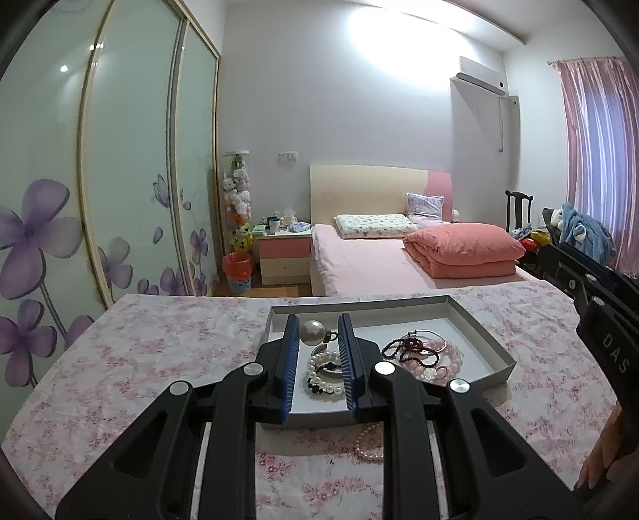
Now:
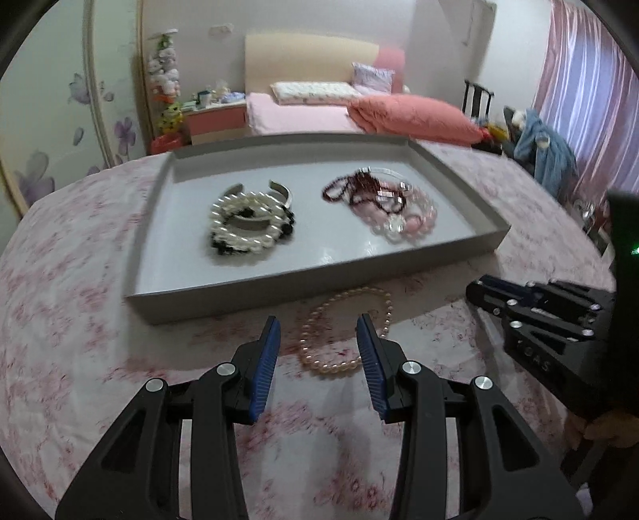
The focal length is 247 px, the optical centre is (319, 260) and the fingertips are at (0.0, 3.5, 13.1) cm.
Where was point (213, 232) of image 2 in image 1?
[310, 378]
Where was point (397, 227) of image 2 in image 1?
[430, 376]
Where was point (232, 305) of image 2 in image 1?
[321, 424]
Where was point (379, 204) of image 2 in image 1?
[420, 360]
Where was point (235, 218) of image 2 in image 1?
[323, 369]
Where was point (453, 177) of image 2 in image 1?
[479, 328]
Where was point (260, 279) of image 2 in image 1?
[344, 412]
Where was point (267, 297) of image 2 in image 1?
[342, 421]
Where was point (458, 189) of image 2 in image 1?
[482, 337]
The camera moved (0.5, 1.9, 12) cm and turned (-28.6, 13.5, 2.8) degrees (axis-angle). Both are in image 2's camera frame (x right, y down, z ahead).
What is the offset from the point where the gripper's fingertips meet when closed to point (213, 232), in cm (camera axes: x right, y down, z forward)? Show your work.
In image 1: (310, 378)
Lens distortion: too large to triangulate
Estimated depth ≈ 17.5 cm
Right of the camera ≈ -8.0 cm
Down from the camera ≈ -2.1 cm
From the fingertips = (right, down, depth) − fingertips = (-8.0, -2.1, 17.5) − (0.0, 3.5, 13.1) = (-8.0, -5.6, 4.4) cm
If I closed now, would that point be between the fingertips? no
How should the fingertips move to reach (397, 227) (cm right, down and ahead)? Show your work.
In image 1: (430, 376)
Lens distortion: too large to triangulate
Estimated depth ≈ 20.6 cm
Right of the camera ≈ 6.8 cm
Down from the camera ≈ -2.9 cm
From the fingertips = (right, down, depth) − fingertips = (6.8, -2.9, 20.6) − (0.0, 3.5, 13.1) = (6.8, -6.4, 7.5) cm
If I closed now, would that point be between the fingertips? no
